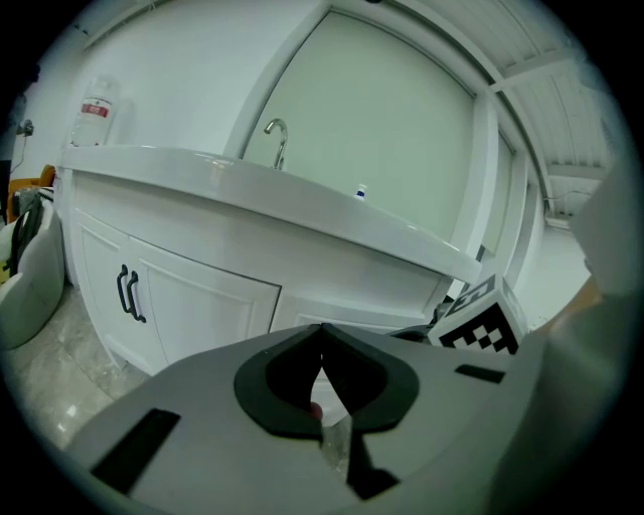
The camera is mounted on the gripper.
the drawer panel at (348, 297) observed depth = 9.0 inches.
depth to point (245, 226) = 7.1 inches.
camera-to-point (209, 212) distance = 6.7 inches.
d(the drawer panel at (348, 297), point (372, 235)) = 4.3 inches.
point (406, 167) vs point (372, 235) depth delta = 23.6 inches.
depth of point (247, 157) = 25.8 inches.
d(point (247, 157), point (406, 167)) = 35.3 inches.
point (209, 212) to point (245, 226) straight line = 2.1 inches.
